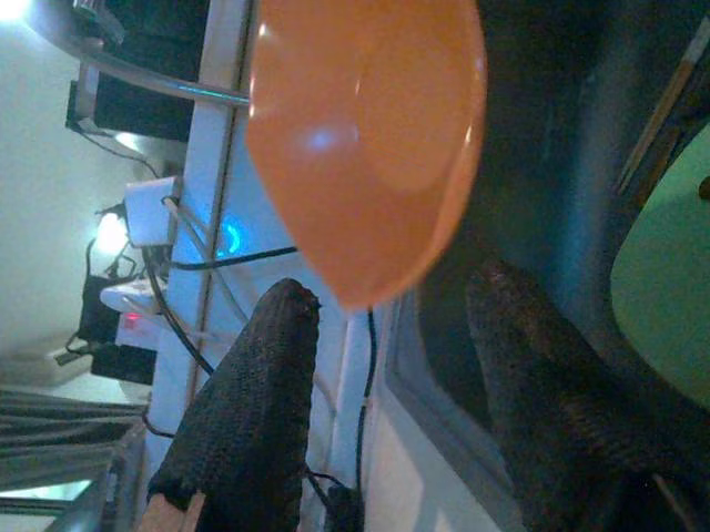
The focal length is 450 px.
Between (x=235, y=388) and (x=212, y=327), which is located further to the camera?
(x=212, y=327)

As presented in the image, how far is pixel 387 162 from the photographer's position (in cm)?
24.9

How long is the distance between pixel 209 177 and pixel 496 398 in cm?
44.9

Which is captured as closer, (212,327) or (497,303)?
(497,303)

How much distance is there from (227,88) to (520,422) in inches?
19.07

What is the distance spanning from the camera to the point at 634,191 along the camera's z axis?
1.291 feet

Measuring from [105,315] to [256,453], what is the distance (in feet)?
1.73

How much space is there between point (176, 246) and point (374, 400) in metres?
0.27

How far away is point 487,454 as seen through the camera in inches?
10.16

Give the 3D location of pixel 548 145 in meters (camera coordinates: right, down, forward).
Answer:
(0.188, -0.121, 0.444)

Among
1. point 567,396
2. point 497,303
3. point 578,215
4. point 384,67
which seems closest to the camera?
point 567,396

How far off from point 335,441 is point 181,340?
0.21 meters

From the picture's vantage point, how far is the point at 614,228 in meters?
0.40

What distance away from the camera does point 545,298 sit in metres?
0.09

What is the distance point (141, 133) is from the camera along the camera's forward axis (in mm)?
549

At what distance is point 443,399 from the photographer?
33.3 centimetres

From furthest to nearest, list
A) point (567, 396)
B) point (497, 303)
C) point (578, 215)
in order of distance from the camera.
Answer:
point (578, 215)
point (497, 303)
point (567, 396)

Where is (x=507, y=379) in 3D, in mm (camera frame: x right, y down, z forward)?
(26, 20, 79)

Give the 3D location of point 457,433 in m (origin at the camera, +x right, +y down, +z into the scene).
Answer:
(0.066, 0.110, 0.298)

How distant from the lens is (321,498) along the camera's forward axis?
1.583ft

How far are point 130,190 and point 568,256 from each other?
1.424 ft

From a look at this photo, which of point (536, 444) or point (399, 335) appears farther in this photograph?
point (399, 335)

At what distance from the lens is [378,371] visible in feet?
1.63
